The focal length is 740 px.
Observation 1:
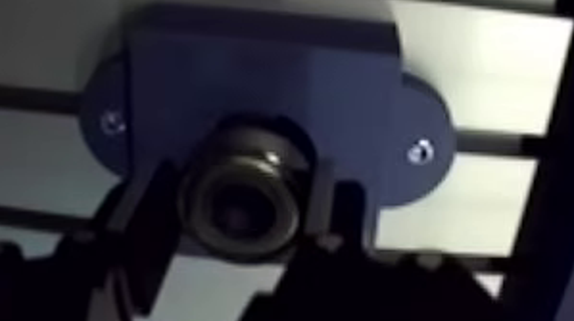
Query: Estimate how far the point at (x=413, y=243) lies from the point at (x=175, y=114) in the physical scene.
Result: 0.098 m
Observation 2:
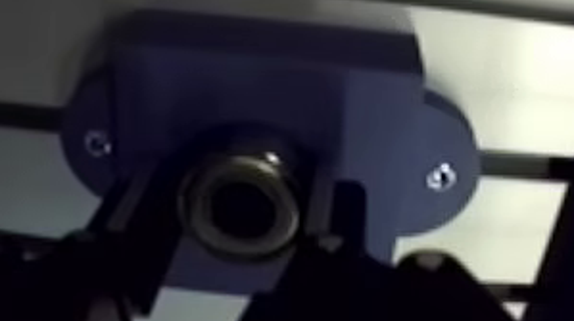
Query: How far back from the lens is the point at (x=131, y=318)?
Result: 0.147 m
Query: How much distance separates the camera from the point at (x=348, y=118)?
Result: 0.176 m
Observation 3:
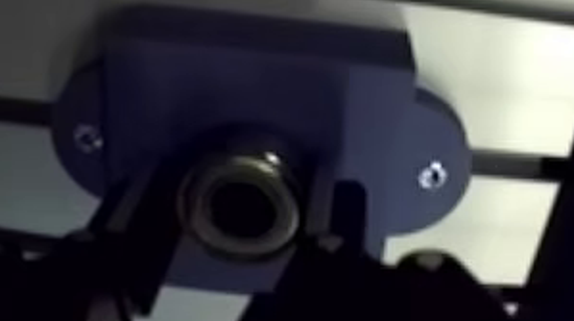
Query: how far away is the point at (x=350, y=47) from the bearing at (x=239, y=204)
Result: 0.047 m
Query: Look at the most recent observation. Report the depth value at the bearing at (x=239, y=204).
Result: 0.181 m
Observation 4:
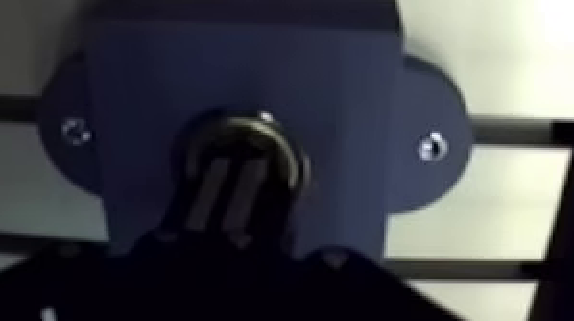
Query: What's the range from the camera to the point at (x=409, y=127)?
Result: 0.187 m
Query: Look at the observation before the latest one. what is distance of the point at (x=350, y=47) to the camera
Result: 0.176 m
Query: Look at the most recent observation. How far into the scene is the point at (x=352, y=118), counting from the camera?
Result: 0.171 m
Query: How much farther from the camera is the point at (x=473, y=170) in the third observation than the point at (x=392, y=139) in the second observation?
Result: 0.037 m
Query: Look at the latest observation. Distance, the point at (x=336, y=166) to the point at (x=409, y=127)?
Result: 0.024 m
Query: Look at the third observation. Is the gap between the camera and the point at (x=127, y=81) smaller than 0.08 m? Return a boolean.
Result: false
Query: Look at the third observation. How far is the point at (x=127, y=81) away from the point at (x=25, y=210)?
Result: 0.081 m
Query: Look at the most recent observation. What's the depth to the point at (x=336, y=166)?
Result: 0.177 m
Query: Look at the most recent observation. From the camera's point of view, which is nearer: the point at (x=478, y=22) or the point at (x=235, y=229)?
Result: the point at (x=235, y=229)
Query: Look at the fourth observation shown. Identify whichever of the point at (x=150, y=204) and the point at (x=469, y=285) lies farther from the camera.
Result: the point at (x=469, y=285)
